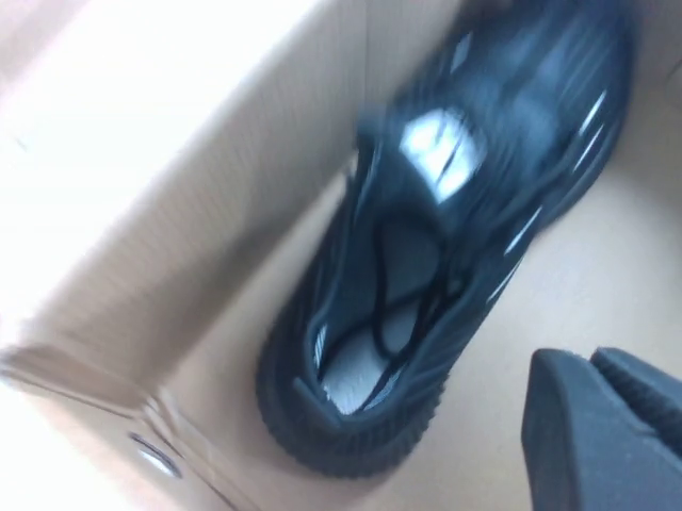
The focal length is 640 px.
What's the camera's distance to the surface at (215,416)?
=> It's 0.321 m away.
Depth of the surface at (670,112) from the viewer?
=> Depth: 0.362 m.
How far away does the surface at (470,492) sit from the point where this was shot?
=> 0.313 m or so.
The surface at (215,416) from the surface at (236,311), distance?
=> My estimate is 0.054 m.
